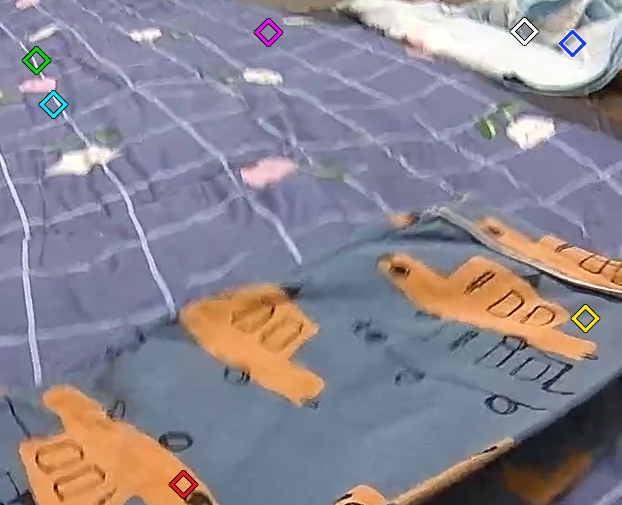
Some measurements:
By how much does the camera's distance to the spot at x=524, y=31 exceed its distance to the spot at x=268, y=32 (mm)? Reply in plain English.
Along the depth axis, the spot at x=524, y=31 lies beyond the spot at x=268, y=32 by 348 millimeters.
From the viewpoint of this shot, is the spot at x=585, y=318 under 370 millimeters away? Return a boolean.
True
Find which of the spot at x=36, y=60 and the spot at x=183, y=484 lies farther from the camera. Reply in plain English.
Seen from the camera, of the spot at x=36, y=60 and the spot at x=183, y=484 the further one is the spot at x=36, y=60.
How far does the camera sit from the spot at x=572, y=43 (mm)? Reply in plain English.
The distance between the lens and the spot at x=572, y=43 is 1165 millimeters.
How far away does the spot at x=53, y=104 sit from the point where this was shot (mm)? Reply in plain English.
The spot at x=53, y=104 sits 622 millimeters from the camera.
